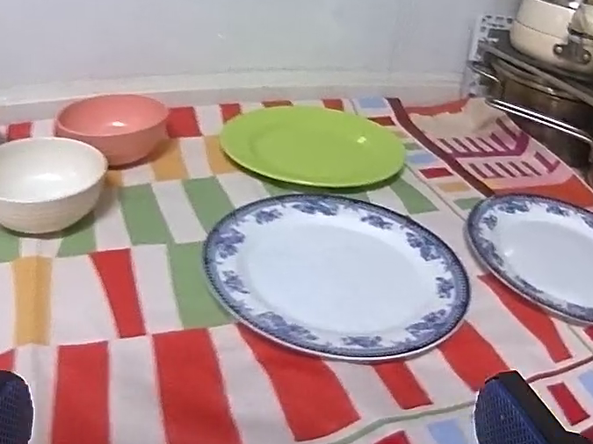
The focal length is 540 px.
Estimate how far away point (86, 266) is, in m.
0.439
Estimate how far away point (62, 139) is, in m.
0.530
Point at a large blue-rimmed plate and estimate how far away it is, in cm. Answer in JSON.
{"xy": [336, 276], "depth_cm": 44.4}
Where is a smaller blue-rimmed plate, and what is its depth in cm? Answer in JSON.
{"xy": [563, 259], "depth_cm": 48.2}
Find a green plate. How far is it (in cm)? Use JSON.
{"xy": [313, 146], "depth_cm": 65.7}
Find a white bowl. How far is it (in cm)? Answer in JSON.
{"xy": [38, 184], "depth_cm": 51.7}
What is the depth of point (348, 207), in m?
0.523
